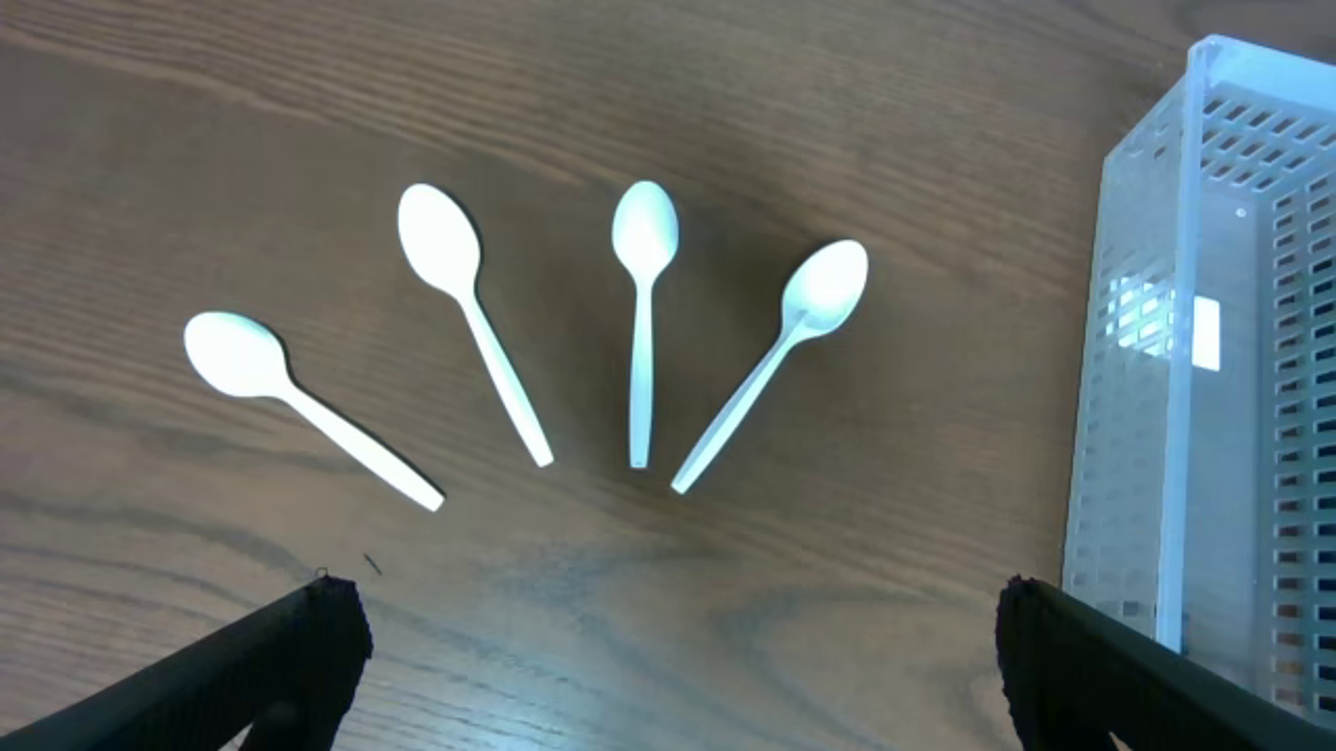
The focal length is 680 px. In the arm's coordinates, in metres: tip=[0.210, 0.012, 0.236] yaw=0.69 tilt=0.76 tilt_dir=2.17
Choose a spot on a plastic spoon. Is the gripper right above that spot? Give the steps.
Plastic spoon: at (439, 236)
Going straight down, the gripper lands at: (629, 596)
Offset right in the image ~ -0.106 m
Offset up in the image ~ 0.184 m
Image right, in the arm's axes = (cos(yaw), sin(yaw)) = (cos(0.69), sin(0.69)) = (0.771, 0.637)
Image up, in the arm's axes = (-sin(yaw), cos(yaw)) = (-0.637, 0.771)
Move = offset right * image right + offset up * image up = -0.106 * (0.771, 0.637) + 0.184 * (-0.637, 0.771) = (-0.199, 0.074) m
Target = tip + move = (0.210, 0.012) + (-0.199, 0.074) = (0.011, 0.086) m
Distance to move = sqrt((-0.199)**2 + 0.074**2) = 0.212 m
Lined up (within 0.02 m)? 0.212 >= 0.02, so no
